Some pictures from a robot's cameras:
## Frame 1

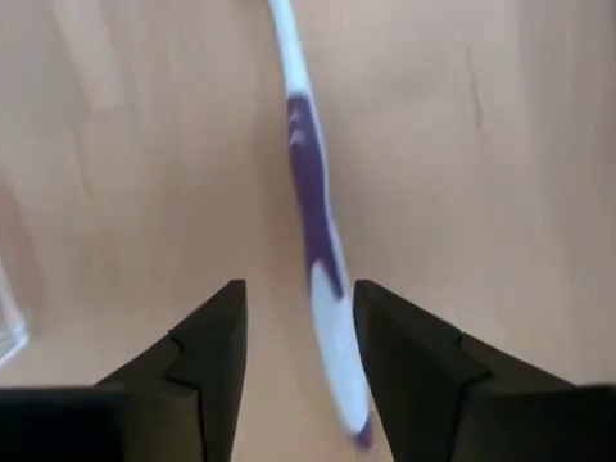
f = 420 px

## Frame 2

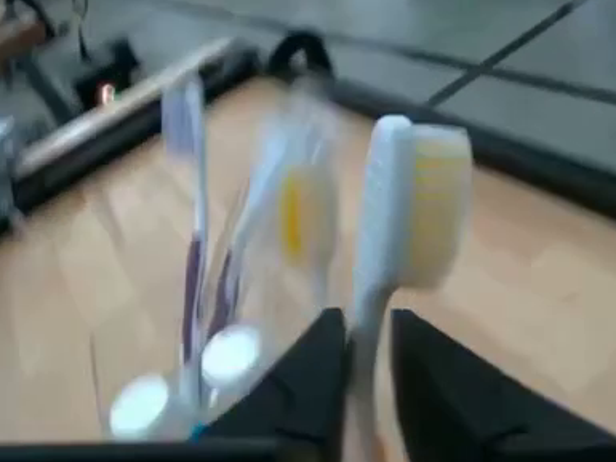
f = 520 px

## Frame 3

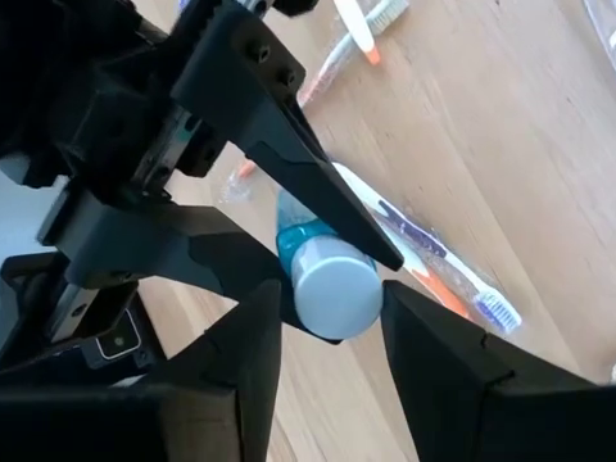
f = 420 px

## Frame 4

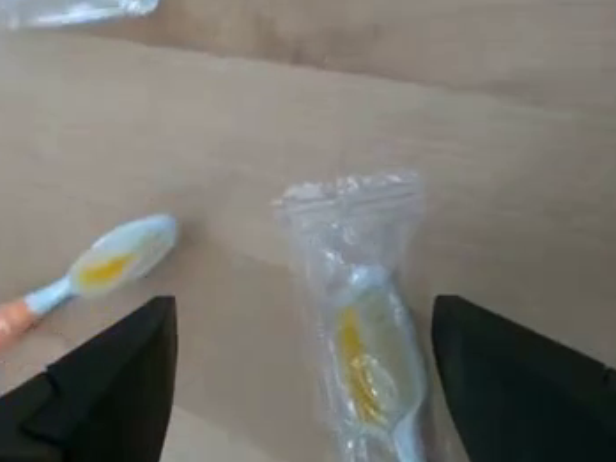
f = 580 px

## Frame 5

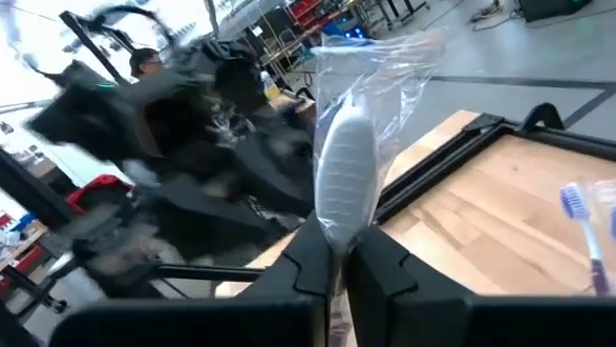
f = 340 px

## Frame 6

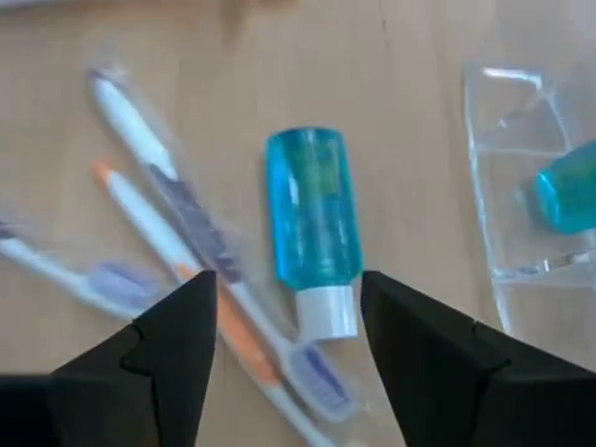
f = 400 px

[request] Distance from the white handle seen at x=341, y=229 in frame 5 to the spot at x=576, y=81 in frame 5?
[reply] 261.0 cm
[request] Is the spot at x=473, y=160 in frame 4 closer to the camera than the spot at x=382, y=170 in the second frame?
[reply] no
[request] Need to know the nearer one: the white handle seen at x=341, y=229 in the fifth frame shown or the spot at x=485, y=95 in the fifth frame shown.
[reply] the white handle seen at x=341, y=229 in the fifth frame shown
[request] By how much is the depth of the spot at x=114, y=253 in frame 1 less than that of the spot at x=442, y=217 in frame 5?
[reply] 45.0 cm
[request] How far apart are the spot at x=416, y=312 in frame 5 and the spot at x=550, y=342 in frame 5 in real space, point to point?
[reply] 2.0 cm
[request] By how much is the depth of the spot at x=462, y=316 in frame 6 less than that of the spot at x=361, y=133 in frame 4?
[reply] 4.0 cm
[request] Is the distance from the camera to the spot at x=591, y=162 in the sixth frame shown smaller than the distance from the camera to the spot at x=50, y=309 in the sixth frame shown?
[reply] no
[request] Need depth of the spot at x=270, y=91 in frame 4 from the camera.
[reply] 13.0 cm
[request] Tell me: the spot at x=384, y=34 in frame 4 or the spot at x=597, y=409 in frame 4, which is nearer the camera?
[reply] the spot at x=597, y=409 in frame 4
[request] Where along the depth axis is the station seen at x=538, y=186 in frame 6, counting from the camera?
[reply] 21.2 cm
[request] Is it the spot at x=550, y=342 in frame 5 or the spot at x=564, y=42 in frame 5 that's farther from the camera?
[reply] the spot at x=564, y=42 in frame 5
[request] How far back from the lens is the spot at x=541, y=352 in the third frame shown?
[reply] 28.1 cm
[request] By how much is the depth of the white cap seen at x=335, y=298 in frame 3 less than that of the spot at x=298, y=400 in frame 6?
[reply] 5.0 cm
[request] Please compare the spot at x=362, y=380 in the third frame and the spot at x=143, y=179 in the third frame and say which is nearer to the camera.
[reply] the spot at x=143, y=179 in the third frame
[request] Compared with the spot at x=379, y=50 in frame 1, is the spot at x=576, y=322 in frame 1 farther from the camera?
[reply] yes
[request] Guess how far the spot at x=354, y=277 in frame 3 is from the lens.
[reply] 10.6 cm
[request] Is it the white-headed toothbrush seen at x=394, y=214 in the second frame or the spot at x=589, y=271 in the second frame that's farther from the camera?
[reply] the spot at x=589, y=271 in the second frame
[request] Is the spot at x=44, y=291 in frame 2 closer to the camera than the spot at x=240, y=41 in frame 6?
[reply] no
